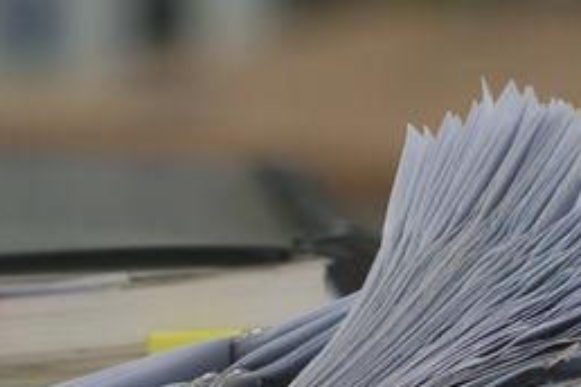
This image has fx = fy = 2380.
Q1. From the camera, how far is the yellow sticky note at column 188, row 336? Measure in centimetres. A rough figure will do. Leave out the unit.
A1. 64

